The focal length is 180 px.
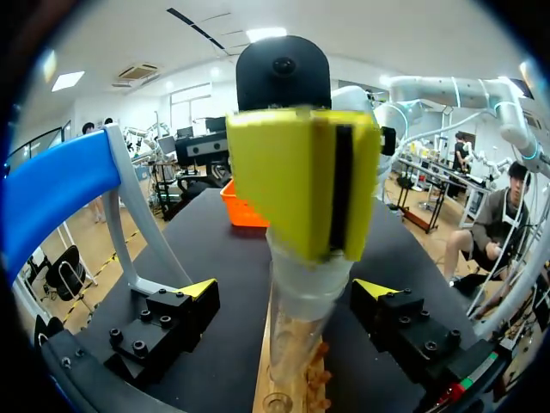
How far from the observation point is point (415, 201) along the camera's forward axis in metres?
2.752

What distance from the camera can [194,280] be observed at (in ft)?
0.952

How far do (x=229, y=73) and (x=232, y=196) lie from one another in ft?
16.277

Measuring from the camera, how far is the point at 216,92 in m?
4.244

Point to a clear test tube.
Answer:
[296,317]

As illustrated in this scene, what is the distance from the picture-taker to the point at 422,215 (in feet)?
7.418

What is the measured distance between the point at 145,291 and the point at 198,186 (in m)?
1.403

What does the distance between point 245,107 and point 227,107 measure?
559.2 cm

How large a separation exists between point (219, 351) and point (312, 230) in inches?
9.13

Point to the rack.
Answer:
[293,397]

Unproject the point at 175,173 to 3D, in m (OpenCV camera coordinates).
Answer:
(-1.841, -0.716, 2.671)

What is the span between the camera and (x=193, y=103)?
14.449ft

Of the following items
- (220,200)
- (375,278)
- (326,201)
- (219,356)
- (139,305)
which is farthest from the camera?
(220,200)

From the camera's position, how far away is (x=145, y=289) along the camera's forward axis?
229mm

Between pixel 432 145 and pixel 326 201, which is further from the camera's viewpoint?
pixel 432 145

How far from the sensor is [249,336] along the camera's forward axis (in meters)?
0.208

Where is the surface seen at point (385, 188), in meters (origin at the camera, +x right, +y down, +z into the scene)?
(2.012, -0.523, 3.190)

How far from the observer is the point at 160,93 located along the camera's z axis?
372.7 centimetres

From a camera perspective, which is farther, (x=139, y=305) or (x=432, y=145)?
(x=432, y=145)
